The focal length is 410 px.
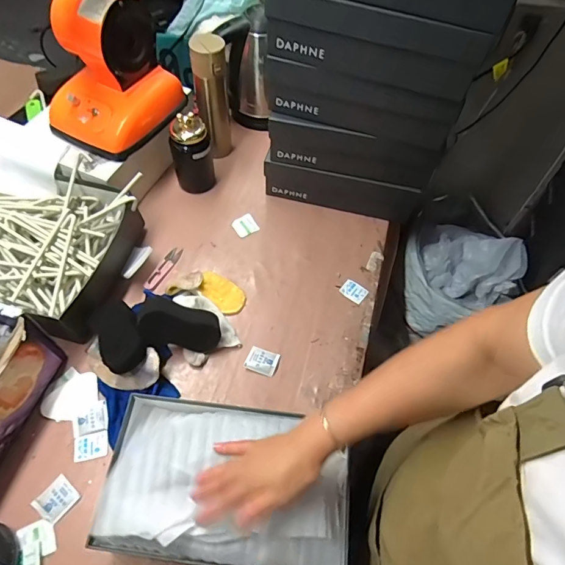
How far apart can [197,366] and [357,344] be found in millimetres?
265

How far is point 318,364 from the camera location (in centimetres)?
66.4

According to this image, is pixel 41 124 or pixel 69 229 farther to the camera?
pixel 41 124

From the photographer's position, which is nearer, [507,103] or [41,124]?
[41,124]

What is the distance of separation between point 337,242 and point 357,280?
0.298ft

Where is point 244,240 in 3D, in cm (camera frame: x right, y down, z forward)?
(-7.4, -8.2, 79.9)

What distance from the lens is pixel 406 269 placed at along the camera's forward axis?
909 mm

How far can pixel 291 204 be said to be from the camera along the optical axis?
33.16 inches

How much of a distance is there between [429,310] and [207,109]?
612 millimetres

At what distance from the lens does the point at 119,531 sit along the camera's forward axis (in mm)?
436

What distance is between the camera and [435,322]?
0.86 meters

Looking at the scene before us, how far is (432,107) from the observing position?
58.5 cm

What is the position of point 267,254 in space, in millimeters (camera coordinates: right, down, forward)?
(-28, -54, 781)

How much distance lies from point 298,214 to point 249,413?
1.388 feet

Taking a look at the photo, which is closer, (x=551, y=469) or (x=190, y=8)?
(x=551, y=469)

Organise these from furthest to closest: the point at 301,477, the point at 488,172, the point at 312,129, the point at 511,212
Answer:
1. the point at 511,212
2. the point at 488,172
3. the point at 312,129
4. the point at 301,477

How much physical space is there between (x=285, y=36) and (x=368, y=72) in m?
0.13

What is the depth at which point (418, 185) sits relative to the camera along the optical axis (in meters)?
0.73

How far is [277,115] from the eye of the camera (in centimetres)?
69.3

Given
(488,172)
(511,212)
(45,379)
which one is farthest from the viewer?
(511,212)

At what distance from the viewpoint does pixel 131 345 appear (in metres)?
0.63

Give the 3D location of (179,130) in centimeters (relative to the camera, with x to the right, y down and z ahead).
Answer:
(-18.7, -27.5, 74.4)

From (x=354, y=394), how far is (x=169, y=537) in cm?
25.5
